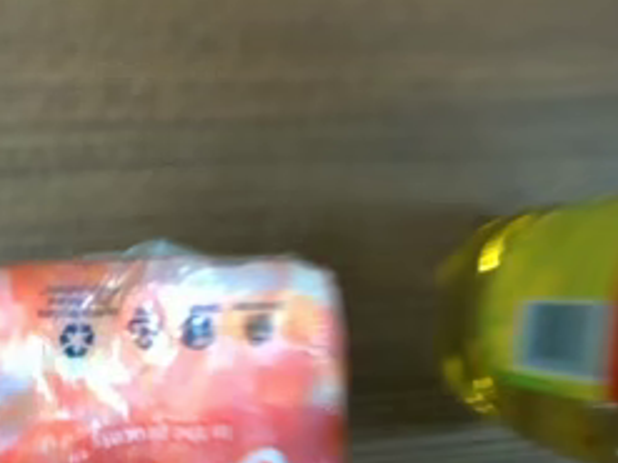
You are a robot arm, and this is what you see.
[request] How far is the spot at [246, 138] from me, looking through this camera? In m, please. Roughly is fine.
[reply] 0.23 meters
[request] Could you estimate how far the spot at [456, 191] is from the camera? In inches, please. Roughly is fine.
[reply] 10 inches
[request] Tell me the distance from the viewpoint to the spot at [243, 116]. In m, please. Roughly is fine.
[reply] 0.23 meters
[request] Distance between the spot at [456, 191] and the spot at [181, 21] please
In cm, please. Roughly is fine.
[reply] 9 centimeters
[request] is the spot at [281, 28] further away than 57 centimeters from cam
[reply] no
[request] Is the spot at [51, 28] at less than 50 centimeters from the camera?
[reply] yes
